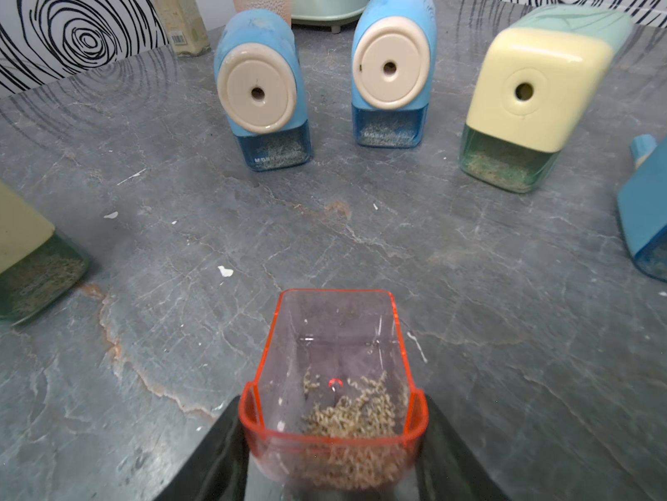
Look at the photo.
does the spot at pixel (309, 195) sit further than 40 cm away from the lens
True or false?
False.
